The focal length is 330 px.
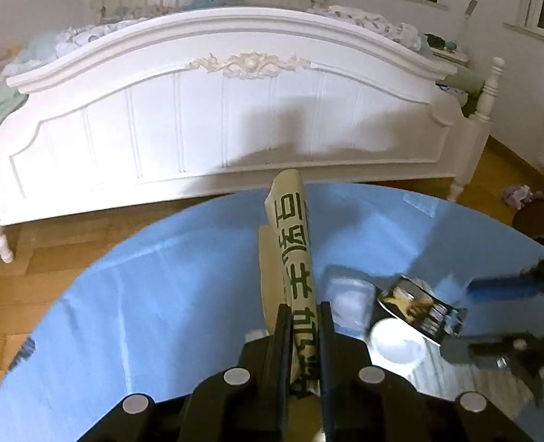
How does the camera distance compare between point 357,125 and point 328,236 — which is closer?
point 328,236

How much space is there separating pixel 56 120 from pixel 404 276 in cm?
89.2

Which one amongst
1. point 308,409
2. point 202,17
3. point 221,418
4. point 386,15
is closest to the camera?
point 221,418

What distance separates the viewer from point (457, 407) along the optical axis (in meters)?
0.056

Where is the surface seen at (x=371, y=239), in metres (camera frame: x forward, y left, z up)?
(0.268, -0.084, -0.016)

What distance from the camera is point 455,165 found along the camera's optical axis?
3.982 ft

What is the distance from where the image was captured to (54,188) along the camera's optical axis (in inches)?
32.82

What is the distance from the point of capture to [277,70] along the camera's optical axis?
2.678 ft

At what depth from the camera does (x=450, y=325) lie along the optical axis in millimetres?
199

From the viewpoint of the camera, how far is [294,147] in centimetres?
99.8

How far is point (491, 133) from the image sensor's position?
1.958 meters

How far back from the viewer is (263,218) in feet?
0.912

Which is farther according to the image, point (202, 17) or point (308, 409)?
point (202, 17)

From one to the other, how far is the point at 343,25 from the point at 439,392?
85.3cm

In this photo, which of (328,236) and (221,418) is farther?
(328,236)

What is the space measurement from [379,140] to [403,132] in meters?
0.096

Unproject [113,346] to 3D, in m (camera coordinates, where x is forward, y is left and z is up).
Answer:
(0.172, 0.098, -0.074)

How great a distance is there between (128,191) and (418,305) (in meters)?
0.917

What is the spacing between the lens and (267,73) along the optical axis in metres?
0.815

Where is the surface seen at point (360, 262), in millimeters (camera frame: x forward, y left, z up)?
(246, -69, -32)

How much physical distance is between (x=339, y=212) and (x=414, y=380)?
6.42 inches

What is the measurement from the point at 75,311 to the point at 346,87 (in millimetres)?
913

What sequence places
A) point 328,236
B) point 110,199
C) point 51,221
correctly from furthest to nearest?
point 51,221 > point 110,199 > point 328,236
